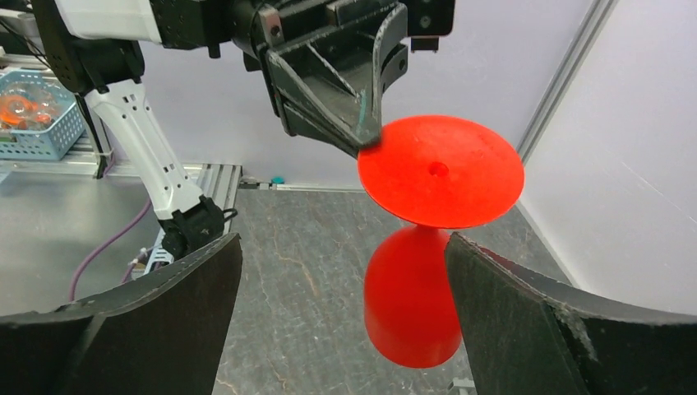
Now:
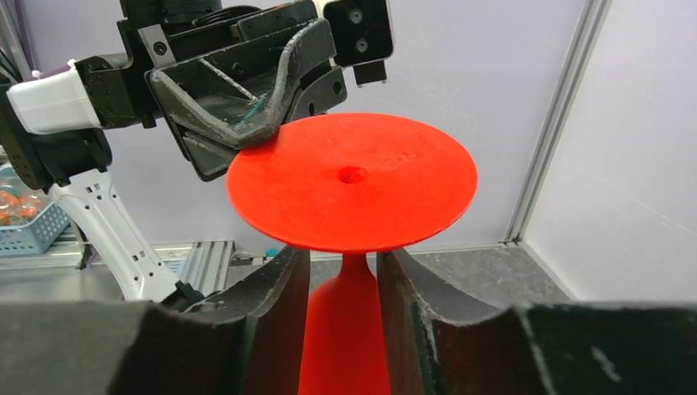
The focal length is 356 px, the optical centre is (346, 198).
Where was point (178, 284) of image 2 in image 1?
[202, 197]
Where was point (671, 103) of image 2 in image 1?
[676, 71]
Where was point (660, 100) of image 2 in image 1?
[666, 67]
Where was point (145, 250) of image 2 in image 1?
[174, 163]
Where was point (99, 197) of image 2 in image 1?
[135, 108]
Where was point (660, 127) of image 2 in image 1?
[659, 94]
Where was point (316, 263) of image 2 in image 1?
[319, 193]
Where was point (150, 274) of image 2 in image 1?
[178, 185]
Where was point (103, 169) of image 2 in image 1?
[137, 81]
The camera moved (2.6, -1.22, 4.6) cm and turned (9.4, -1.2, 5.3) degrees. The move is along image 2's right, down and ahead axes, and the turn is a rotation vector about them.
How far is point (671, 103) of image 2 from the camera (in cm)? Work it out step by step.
Same point in image 1: (676, 71)
Lens distortion: small
Corrected for the turn = (676, 71) rotated by (-9.4, 1.2, -5.3) degrees = (663, 103)
Shift in x = 663 - 671 = -8 px, too small to triangulate
Depth by eye ≈ 55.8 cm
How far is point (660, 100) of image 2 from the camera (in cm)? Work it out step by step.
Same point in image 1: (666, 67)
Lens distortion: small
Corrected for the turn = (666, 67) rotated by (-9.4, 1.2, -5.3) degrees = (652, 100)
Shift in x = 652 - 660 = -8 px, too small to triangulate
Depth by eye ≈ 57.5 cm
